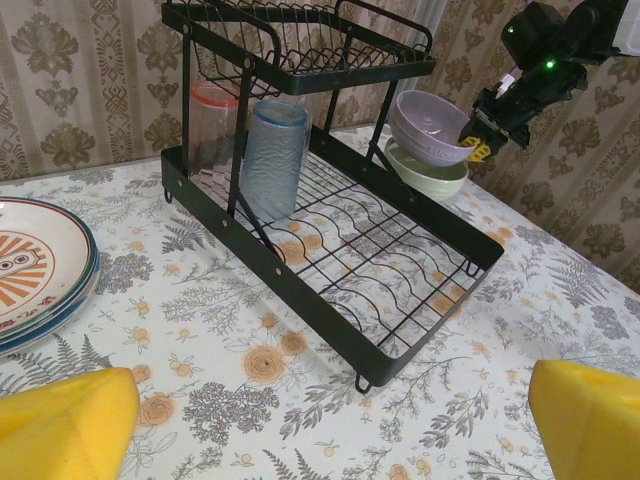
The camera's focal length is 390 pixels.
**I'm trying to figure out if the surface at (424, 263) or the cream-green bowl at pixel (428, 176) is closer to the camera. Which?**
the surface at (424, 263)

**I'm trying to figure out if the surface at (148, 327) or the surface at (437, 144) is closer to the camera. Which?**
the surface at (148, 327)

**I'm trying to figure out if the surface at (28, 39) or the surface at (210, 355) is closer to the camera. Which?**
the surface at (210, 355)

